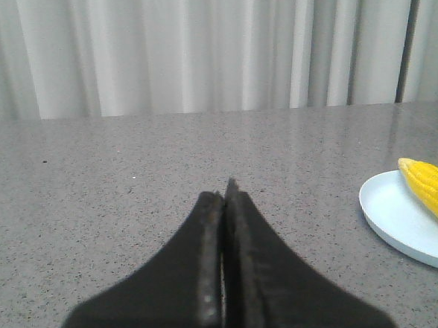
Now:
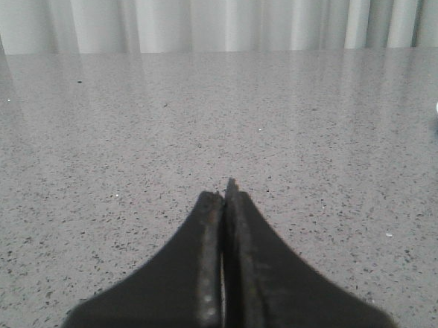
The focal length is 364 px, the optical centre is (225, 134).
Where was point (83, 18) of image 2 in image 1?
[44, 86]
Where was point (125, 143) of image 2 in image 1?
[94, 242]
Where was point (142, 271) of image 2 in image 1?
on the gripper
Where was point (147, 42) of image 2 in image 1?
[108, 105]
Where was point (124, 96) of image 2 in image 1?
[89, 178]
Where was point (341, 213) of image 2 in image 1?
hidden
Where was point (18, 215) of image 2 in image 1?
out of view
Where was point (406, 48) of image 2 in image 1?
[343, 106]
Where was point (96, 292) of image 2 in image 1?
out of view
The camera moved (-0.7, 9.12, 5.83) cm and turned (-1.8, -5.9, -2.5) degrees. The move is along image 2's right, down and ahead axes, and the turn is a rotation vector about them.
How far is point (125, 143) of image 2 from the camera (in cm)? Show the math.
Match in image 1: (94, 242)
Lens distortion: small
Corrected for the turn = (94, 242) rotated by (1.8, 5.9, 2.5) degrees = (132, 222)
Parallax in y = 222 − 143 = 79 px
Pixels from centre = 222 − 134 = 88 px
Depth = (focal length × move down − pixels from centre × move ahead) ÷ parallax = (364 × 9.12 − 88 × 5.83) ÷ 79 = (3319.68 − 513.04) ÷ 79 = 2806.64 ÷ 79 = 35.5 cm
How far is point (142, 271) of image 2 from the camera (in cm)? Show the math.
Match in image 1: it moves with the camera, so can't triangulate
Depth ≈ 7.2 cm
